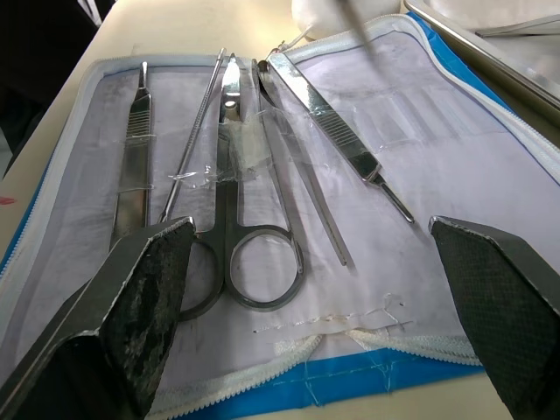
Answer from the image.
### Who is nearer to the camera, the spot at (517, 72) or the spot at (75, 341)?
spot at (75, 341)

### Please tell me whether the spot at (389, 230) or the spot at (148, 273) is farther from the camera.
spot at (389, 230)

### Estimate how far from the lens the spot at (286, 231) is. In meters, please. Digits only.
0.102

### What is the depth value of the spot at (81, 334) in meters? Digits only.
0.051

